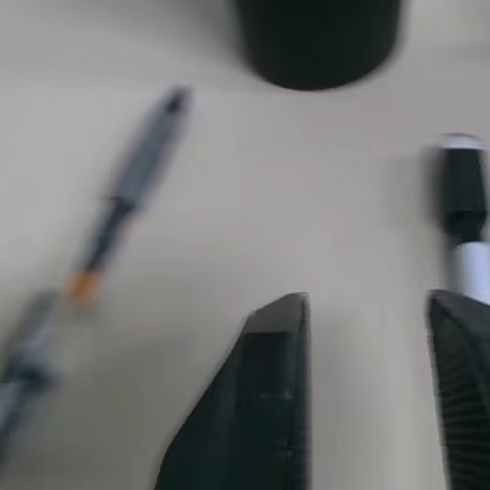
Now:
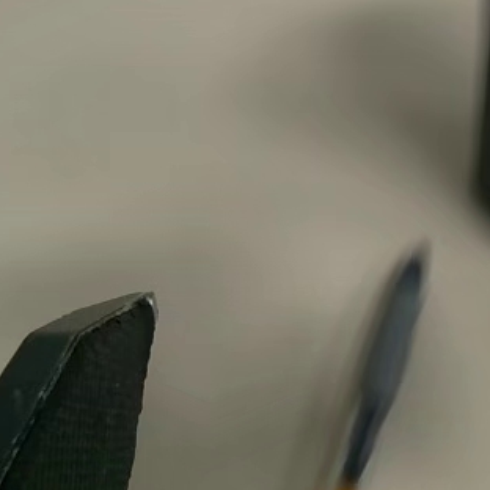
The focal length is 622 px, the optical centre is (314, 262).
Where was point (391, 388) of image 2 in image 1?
[140, 194]
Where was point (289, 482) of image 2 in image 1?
[38, 276]
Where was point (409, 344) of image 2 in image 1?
[163, 161]
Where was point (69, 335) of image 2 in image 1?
on the gripper
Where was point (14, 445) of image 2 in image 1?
on the gripper
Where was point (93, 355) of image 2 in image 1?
on the gripper
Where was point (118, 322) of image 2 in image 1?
on the gripper
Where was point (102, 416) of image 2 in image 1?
on the gripper
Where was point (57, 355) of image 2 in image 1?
on the gripper
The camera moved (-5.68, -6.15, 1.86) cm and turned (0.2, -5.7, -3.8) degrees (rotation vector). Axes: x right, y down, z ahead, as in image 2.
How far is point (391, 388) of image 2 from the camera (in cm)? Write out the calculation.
Match in image 1: (140, 194)
Lens distortion: small
Without the rotation = (140, 194) rotated by (-0.2, 5.7, 3.8) degrees = (210, 189)
Disparity in y = 189 - 388 = -199 px
Pixels from centre = 189 - 262 = -73 px
Depth = (focal length * move down - pixels from centre * move ahead) / disparity = (622 * (-6.15) - (-73) * 1.86) / (-199) = (-3825.3 - (-135.78)) / (-199) = -3689.52 / (-199) = 18.5 cm
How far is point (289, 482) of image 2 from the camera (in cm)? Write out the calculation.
Match in image 1: (38, 276)
Lens distortion: small
Without the rotation = (38, 276) rotated by (-0.2, 5.7, 3.8) degrees = (109, 262)
Disparity in y = 262 - 482 = -220 px
Pixels from centre = 262 - 262 = 0 px
Depth = (focal length * move down - pixels from centre * move ahead) / disparity = (622 * (-6.15) - 0 * 1.86) / (-220) = (-3825.3 - 0) / (-220) = -3825.3 / (-220) = 17.4 cm
